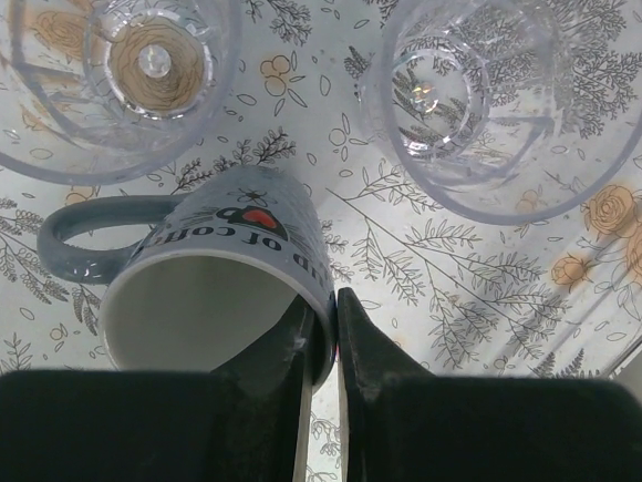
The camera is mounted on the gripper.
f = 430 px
[request] Find the distance between the point at (214, 150) and the camera. I need it in millimeters. Answer in a sentence.
[reply] It's about 201 mm away.
[request] Answer this for the image: the point at (435, 49) closer to the camera than the point at (348, 304)? Write 1 for yes and 0 for no.
[reply] 0
[request] From where this photo was taken, how far away is the point at (447, 135) in millimeters? Answer in a sentence.
[reply] I'd estimate 209 mm.
[request] Kindly provide the distance between the point at (348, 304) and the point at (49, 52). I need it in millimeters. Tell me briefly.
[reply] About 171 mm.
[request] What distance separates the point at (268, 43) from the camera in millimeters? Answer in a sentence.
[reply] It's about 193 mm away.
[request] How far away does the point at (49, 52) sit from the point where this was shot in millimeters? Tell me briefly.
[reply] Roughly 186 mm.
